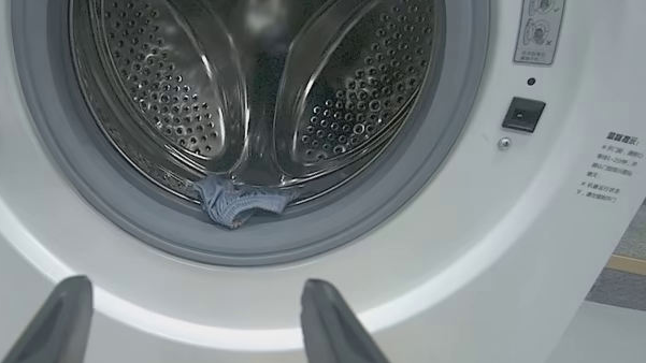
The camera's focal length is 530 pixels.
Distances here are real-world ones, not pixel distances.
[request] Please determine how far apart pixel 613,143 and pixel 427,336 are. Reply in plain English.
[reply] roughly 19.8 cm
[request] how far away is pixel 248,263 from the camera in this shot
Reply in plain English.
[reply] Close to 45.2 cm.
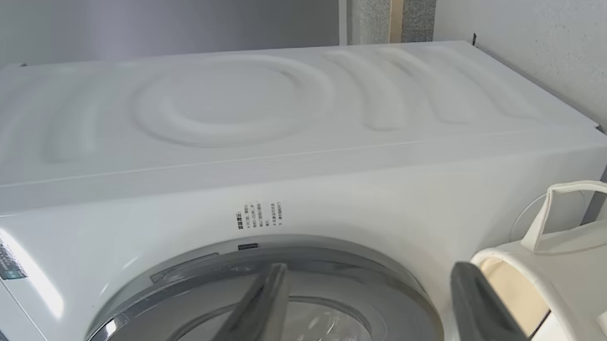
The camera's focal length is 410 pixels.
[request] Please determine how far apart pixel 179,63 and pixel 215,82 are. Reply in plain English.
[reply] roughly 11.2 cm
[request] how far away is pixel 450,47 from the camera in this shot
Reply in plain English.
[reply] Close to 80.8 cm.
